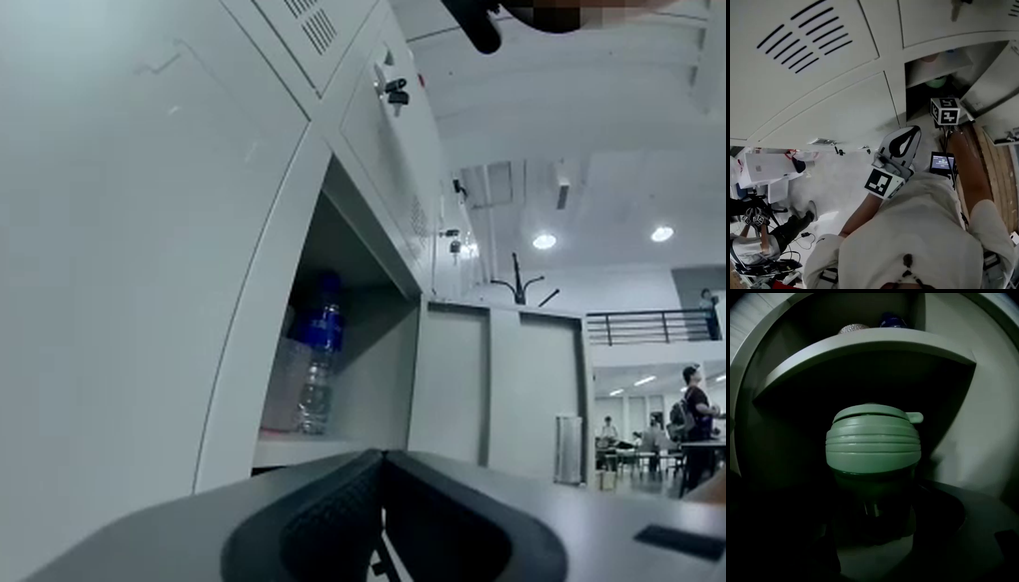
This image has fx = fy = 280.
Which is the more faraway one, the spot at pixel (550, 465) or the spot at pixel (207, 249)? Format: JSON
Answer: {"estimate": "spot at pixel (550, 465)"}
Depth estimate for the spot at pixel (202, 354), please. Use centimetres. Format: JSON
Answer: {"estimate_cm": 10.1}
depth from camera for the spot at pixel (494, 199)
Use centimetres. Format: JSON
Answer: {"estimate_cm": 490.1}
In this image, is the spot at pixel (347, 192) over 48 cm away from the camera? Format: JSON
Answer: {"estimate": false}
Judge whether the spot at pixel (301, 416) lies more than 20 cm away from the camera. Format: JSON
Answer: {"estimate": true}
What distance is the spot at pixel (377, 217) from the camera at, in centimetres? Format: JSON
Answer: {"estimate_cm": 26.8}
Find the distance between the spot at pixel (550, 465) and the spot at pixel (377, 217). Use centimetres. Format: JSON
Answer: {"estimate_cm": 37.4}
